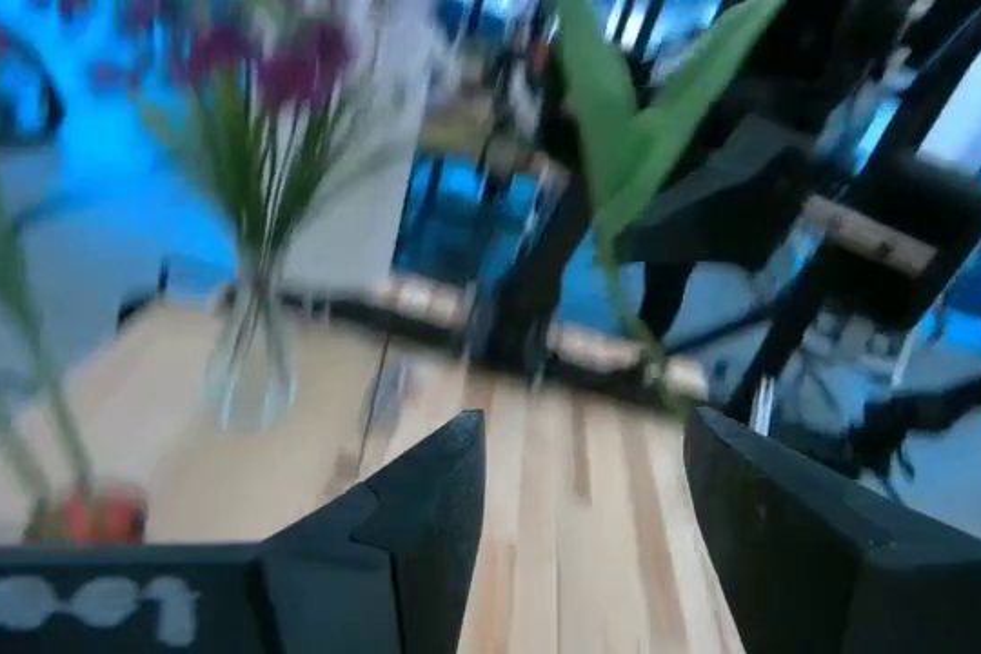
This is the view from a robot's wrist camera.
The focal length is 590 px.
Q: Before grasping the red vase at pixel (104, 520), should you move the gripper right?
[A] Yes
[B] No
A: B
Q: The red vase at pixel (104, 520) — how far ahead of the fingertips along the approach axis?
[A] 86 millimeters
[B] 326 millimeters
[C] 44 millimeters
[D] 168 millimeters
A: A
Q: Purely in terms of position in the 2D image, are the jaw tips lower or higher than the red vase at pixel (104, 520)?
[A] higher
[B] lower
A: A
